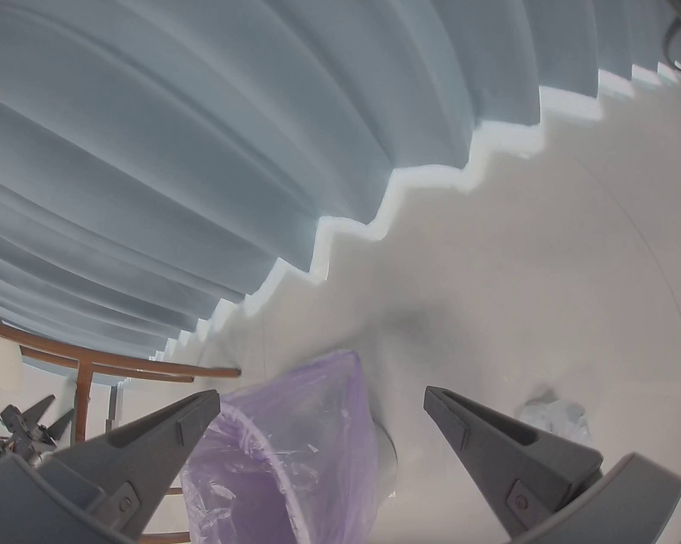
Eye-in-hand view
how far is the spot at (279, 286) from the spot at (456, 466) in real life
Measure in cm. 55 cm
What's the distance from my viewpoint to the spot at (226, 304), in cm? 72 cm
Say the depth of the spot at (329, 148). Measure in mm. 325 mm
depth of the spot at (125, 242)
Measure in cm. 34 cm
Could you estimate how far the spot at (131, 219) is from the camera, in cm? 32 cm
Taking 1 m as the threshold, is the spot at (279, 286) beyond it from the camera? No
